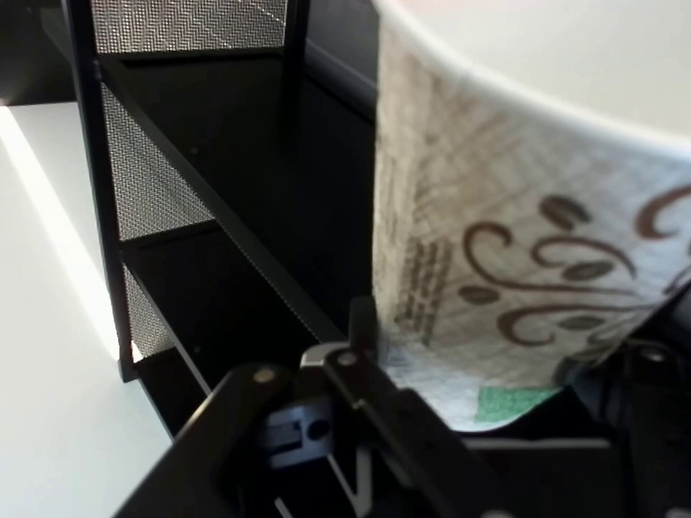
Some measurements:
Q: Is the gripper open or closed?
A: The gripper is partly open, with its fingers around a cup.
Q: Is the coffee cup located at x=526, y=273 farther from the camera than the spot at x=145, y=235? True or false?
A: false
Q: From the camera's viewpoint, is the spot at x=430, y=296 closer in than the spot at x=101, y=136? True or false?
A: true
Q: The spot at x=265, y=192 or the spot at x=642, y=216: which one is farther away from the camera?
A: the spot at x=265, y=192
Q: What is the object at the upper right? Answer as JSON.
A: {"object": "paper cup"}
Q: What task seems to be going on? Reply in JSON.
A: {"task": "holding a paper cup near a black mesh rack"}
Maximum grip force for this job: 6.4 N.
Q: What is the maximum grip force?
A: 6.4 N
Q: Which sits further from the lens, the spot at x=353, y=376 or the spot at x=611, y=256?
A: the spot at x=353, y=376
